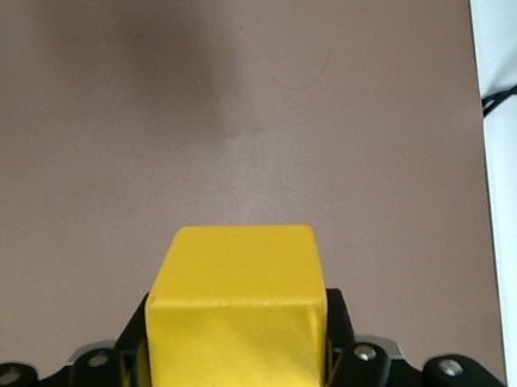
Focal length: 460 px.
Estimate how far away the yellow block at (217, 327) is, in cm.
12.5
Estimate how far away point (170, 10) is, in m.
0.38
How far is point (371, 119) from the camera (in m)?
0.42
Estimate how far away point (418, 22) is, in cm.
41.3
